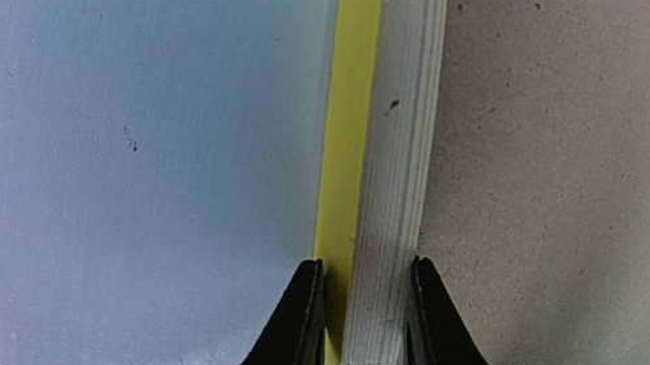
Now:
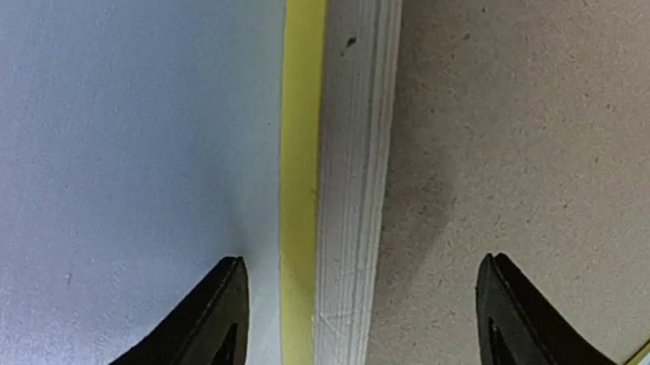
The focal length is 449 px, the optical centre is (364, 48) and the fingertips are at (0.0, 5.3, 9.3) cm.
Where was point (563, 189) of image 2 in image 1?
[579, 254]
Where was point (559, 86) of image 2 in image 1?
[576, 156]
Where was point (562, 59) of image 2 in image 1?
[579, 131]
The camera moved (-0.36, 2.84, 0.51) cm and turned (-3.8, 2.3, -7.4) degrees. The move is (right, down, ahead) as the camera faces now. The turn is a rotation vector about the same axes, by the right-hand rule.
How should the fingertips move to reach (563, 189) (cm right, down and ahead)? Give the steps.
Same point in image 1: (579, 254)
Lens distortion: too large to triangulate
Depth by eye: about 15.3 cm
Right of the camera: about 7.6 cm
Down from the camera: about 5.3 cm
Offset = (right, down, depth) - fingertips = (7.6, 5.3, 15.3) - (0.0, 5.3, 9.3) = (7.6, 0.0, 6.0) cm
If I closed now, would that point be between the fingertips? no
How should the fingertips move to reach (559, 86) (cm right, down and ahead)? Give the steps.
Same point in image 1: (576, 156)
Lens distortion: too large to triangulate
Depth by eye: about 13.9 cm
Right of the camera: about 6.5 cm
Down from the camera: about 1.2 cm
Offset = (right, down, depth) - fingertips = (6.5, 1.2, 13.9) - (0.0, 5.3, 9.3) = (6.5, -4.1, 4.6) cm
If I closed now, would that point be between the fingertips? no
